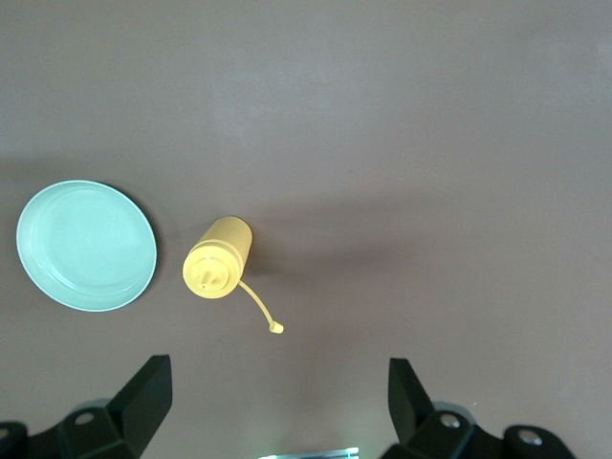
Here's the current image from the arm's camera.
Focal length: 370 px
1. what depth is pixel (154, 74) at
In millimetres, please. Return JSON.
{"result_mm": 505}
2. What's the camera's distance to pixel (472, 293) in millimetres? Return JSON.
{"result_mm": 600}
3. What depth does the camera see pixel (348, 435) at in millimetres? Return JSON.
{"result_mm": 661}
